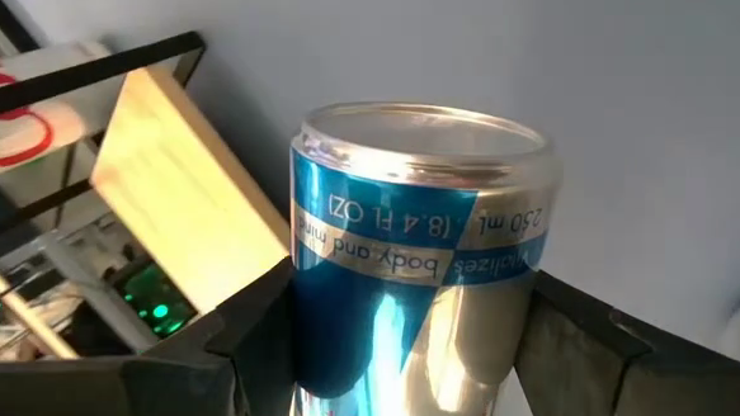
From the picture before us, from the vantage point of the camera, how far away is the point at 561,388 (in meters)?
0.075

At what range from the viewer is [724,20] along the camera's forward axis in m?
0.123

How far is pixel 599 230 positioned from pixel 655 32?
7.9 centimetres

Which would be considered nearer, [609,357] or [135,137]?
[609,357]

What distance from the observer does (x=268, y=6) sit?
0.711 ft

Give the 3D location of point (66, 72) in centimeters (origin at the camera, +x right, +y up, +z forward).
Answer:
(-15.7, 7.0, 20.8)

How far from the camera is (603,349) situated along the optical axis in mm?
63

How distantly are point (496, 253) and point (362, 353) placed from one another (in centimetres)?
3.1

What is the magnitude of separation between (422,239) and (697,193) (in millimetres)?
137

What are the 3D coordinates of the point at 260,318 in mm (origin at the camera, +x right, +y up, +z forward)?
(-19, -19, 70)

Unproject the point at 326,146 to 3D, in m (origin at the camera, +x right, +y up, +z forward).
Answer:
(-0.008, 0.011, 0.072)

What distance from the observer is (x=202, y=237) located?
295 millimetres

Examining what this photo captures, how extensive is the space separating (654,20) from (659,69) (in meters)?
0.016

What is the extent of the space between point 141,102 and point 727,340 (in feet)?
1.033

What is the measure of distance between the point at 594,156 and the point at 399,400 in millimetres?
131

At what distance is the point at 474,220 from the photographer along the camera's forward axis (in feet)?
0.221

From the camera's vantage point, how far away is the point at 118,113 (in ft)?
0.868

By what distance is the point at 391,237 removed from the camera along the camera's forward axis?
0.226 ft

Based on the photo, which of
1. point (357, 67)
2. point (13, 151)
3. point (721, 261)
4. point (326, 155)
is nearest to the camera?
point (326, 155)

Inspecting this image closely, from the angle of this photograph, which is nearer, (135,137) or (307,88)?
(307,88)

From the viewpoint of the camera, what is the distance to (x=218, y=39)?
24.8 cm

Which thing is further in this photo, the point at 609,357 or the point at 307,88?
the point at 307,88

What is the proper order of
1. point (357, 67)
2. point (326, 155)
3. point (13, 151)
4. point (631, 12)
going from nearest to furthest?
point (326, 155), point (631, 12), point (357, 67), point (13, 151)
